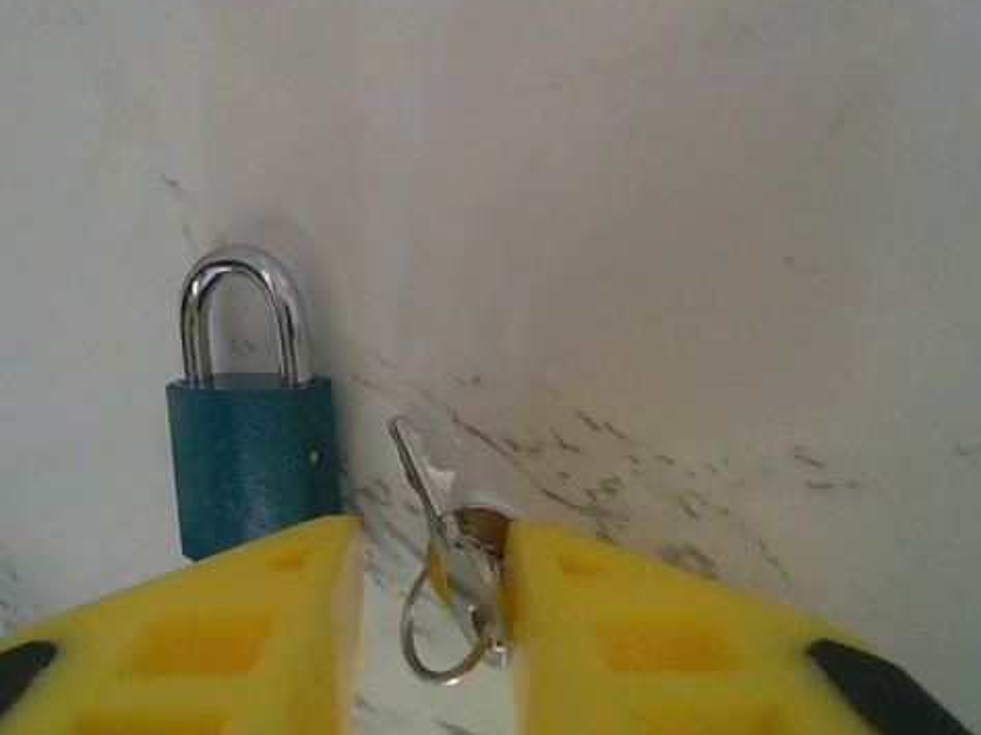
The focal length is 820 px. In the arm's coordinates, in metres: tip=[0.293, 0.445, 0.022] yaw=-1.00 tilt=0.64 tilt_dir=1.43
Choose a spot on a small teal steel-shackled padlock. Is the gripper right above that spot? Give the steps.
Small teal steel-shackled padlock: at (253, 435)
Going straight down, the gripper lands at: (465, 539)
Gap right in the picture ≈ -0.025 m
Gap up in the picture ≈ 0.013 m
Picture right, in the arm's axes = (cos(yaw), sin(yaw)) = (cos(-1.00), sin(-1.00)) = (0.540, -0.841)
Picture up, in the arm's axes = (-sin(yaw), cos(yaw)) = (0.841, 0.540)
Move = gap right × picture right + gap up × picture up = -0.025 × (0.540, -0.841) + 0.013 × (0.841, 0.540) = (-0.003, 0.028) m
New position = tip + move = (0.293, 0.445) + (-0.003, 0.028) = (0.290, 0.473) m
Distance to move = √((-0.003)² + 0.028²) = 0.028 m
Lined up (within 0.02 m)? 0.028 ≥ 0.02, so no
